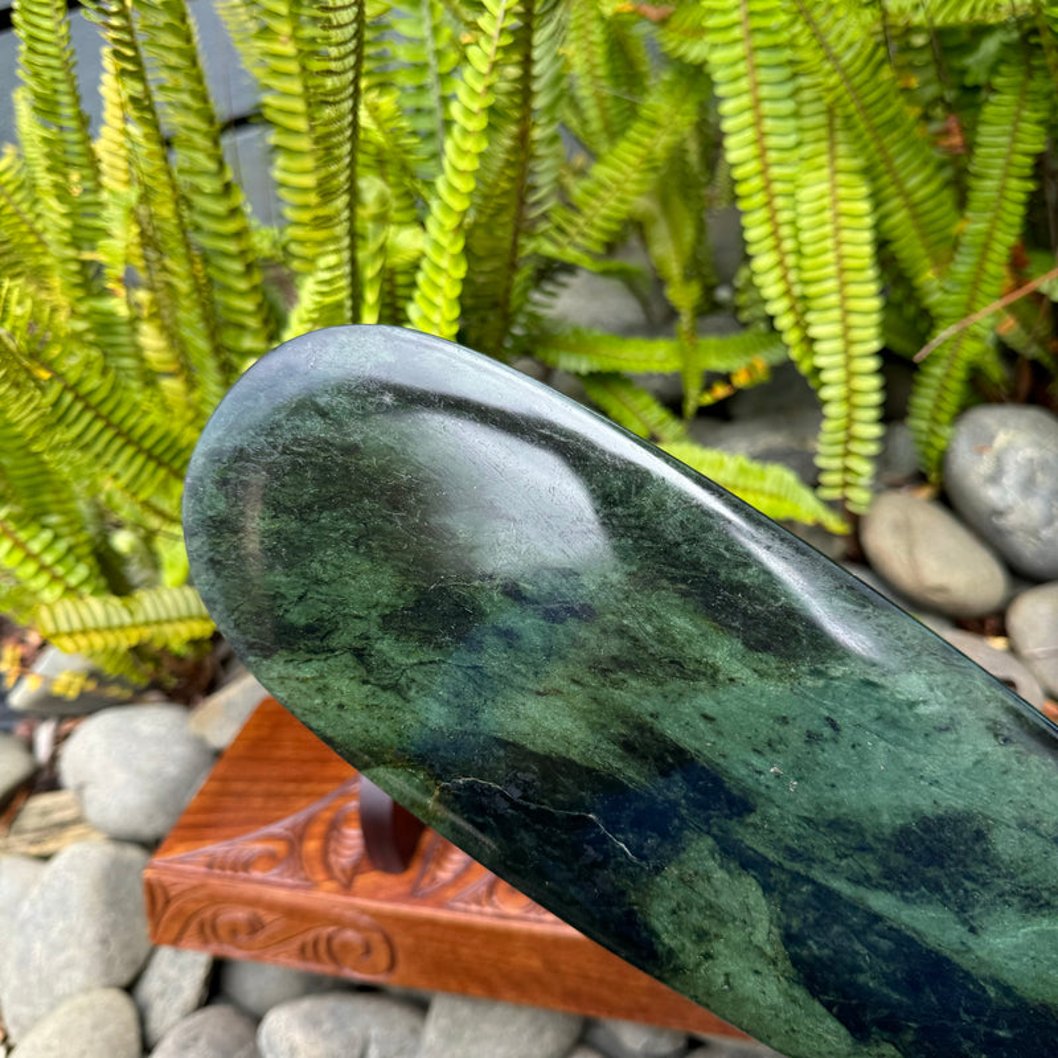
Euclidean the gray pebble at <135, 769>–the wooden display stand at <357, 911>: 14.9 centimeters
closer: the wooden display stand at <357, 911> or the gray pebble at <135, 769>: The wooden display stand
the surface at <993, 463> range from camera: 58.4 centimeters
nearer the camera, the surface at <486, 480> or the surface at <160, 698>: The surface at <486, 480>
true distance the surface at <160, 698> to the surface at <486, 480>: 31.2 centimeters
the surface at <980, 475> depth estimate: 58.6 centimeters
